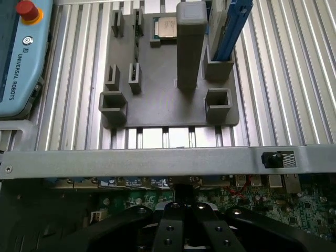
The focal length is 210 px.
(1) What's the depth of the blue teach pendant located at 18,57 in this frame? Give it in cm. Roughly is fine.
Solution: 33 cm
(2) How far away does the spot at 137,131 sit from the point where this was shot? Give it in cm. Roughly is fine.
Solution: 32 cm
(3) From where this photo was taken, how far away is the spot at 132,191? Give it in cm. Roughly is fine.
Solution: 27 cm
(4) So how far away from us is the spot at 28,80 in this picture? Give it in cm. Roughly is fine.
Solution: 32 cm
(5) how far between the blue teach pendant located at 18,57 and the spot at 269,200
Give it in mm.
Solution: 427 mm
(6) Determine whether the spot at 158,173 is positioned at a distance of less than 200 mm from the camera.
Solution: yes
